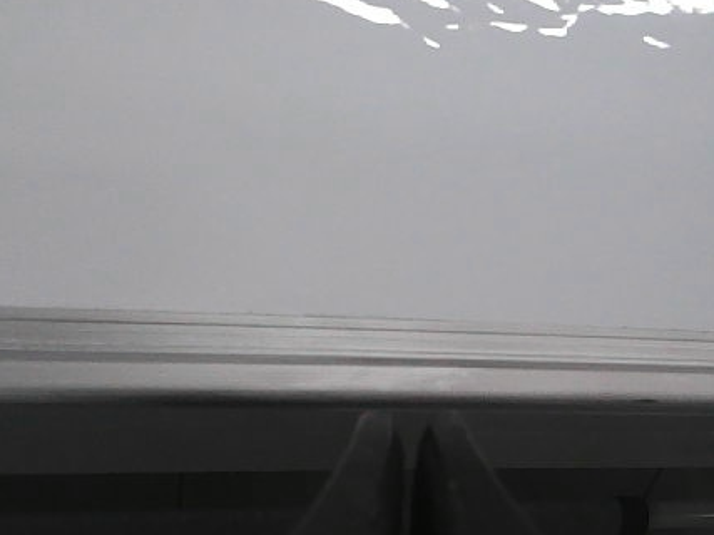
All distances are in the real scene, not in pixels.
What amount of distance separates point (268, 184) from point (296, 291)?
2.6 cm

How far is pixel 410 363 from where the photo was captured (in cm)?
19.4

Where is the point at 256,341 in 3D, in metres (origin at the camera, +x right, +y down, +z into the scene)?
(-0.022, 0.016, 0.183)

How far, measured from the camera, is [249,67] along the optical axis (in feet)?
0.646

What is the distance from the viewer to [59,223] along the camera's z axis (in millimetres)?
186

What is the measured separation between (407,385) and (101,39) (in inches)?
4.12

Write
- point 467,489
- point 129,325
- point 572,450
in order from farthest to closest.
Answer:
point 572,450, point 129,325, point 467,489

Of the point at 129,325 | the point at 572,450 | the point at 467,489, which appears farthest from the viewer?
the point at 572,450

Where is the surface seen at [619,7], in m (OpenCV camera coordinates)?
(0.071, -0.070, 0.217)

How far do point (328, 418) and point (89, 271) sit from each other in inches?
2.42

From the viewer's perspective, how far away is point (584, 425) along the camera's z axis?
20.5cm

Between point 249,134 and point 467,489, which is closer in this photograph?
point 467,489

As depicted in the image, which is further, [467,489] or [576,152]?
[576,152]

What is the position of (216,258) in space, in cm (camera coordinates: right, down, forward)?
(-3.2, -0.2, 19.2)

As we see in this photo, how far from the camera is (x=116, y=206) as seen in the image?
0.189 metres

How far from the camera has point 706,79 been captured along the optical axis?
0.220 m

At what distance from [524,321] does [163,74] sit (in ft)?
0.345

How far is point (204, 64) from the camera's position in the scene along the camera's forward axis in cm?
19.5

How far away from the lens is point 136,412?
17.4 cm

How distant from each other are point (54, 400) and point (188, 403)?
0.025 meters

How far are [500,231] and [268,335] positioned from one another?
0.064 metres

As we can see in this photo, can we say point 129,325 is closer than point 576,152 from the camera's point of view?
Yes

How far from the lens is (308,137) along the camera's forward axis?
198 mm
